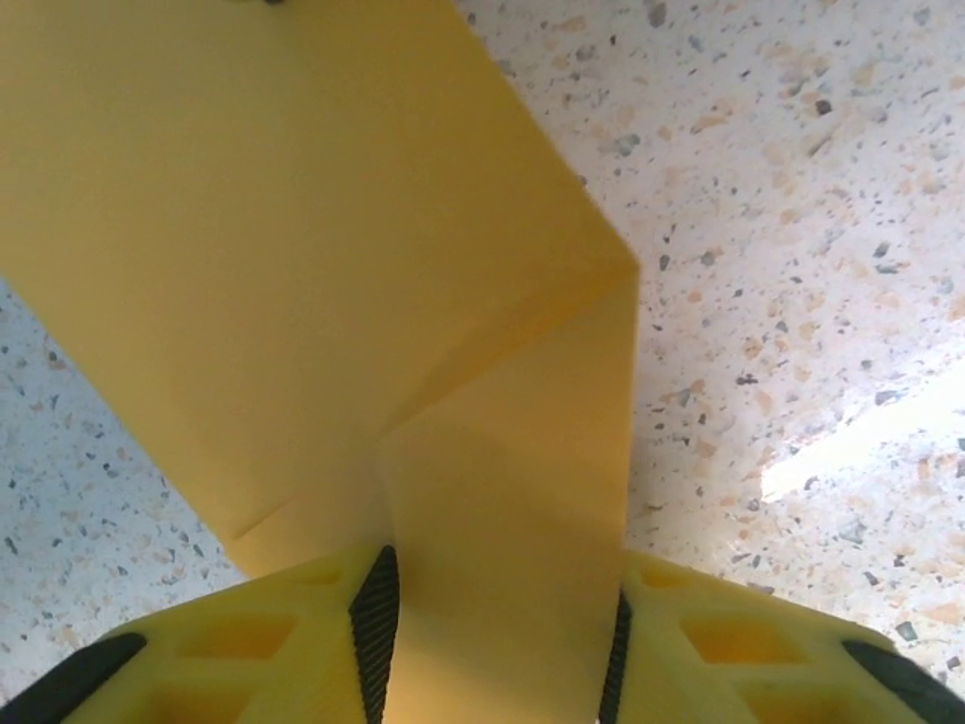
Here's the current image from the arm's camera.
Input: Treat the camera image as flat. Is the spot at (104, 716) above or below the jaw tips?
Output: below
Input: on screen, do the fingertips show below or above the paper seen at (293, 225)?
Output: below
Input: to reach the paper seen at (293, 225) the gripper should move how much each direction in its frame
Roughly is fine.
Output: 1 in left / 2 in up / 1 in forward
